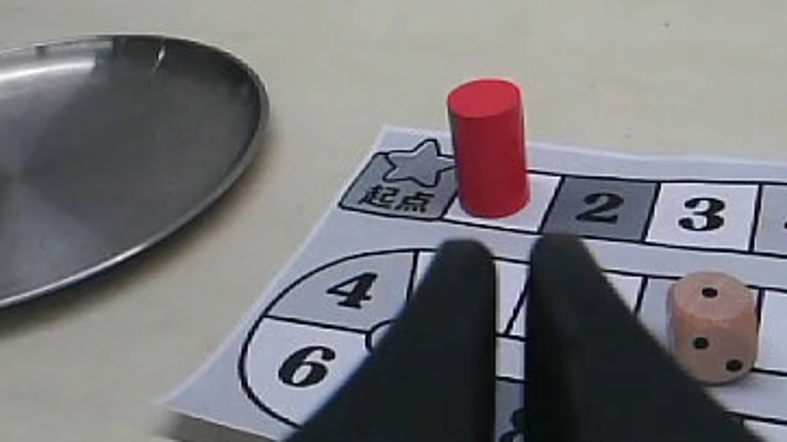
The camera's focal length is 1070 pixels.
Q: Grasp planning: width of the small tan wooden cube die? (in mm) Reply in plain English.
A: Something like 31 mm.
